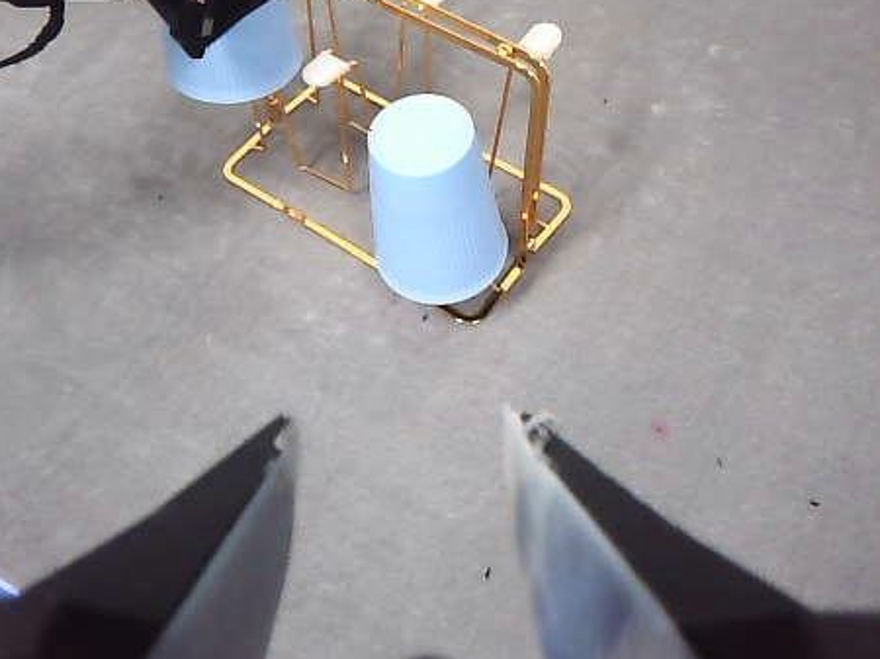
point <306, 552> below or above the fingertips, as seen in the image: below
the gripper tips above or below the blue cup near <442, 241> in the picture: below
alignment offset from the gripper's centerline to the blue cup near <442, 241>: right: 1 cm, then down: 8 cm
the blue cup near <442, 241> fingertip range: 33 cm
